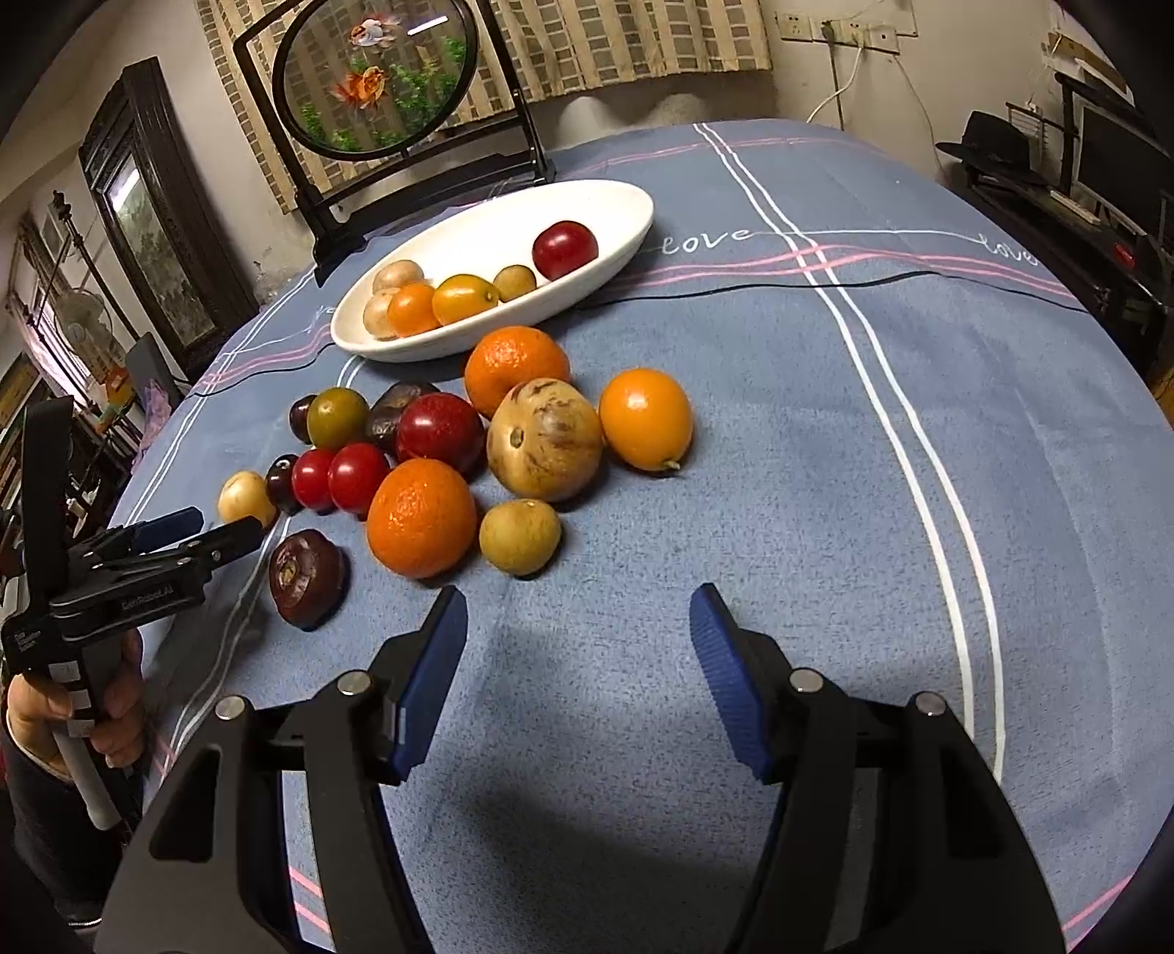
Give me the width of the smaller orange at (646, 415), please. Give it in cm. Format: JSON
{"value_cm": 3.3}

How far off is the smaller orange at (646, 415) from whoever took this picture in cm? Format: JSON
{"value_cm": 15.2}

